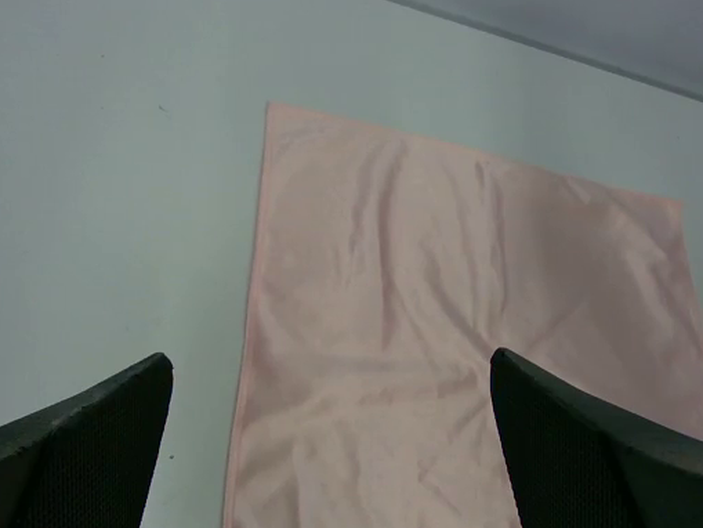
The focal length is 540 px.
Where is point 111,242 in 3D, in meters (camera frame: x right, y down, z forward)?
(-0.189, -0.017, 0.418)

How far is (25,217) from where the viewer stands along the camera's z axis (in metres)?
0.405

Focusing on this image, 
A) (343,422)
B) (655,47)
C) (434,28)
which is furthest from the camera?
(655,47)

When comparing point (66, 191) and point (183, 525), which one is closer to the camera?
point (183, 525)

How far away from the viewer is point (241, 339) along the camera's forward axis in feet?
1.376

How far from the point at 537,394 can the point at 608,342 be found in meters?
0.472

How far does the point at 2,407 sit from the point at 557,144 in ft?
1.941

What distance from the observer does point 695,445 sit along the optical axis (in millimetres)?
86

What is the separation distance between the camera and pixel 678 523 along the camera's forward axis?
0.068m

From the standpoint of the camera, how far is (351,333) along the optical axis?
1.481 feet

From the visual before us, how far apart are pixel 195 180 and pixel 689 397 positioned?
517 mm

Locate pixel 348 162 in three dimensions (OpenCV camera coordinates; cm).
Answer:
(-0.3, -9.6, 52.2)

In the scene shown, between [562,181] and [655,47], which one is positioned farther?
[655,47]

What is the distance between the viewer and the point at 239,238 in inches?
17.89

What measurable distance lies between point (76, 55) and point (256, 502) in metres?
0.408

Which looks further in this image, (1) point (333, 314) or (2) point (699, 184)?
(2) point (699, 184)

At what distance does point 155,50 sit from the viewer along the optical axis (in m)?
0.506

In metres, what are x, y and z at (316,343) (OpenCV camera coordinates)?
(-0.028, 0.065, 0.438)

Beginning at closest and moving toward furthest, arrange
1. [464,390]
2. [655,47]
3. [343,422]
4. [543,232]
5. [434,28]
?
[343,422] < [464,390] < [543,232] < [434,28] < [655,47]

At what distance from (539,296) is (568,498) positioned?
1.484 feet

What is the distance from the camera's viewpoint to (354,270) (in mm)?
477

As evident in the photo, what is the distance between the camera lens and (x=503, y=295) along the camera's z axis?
20.33 inches

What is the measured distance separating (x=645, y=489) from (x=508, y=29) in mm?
712
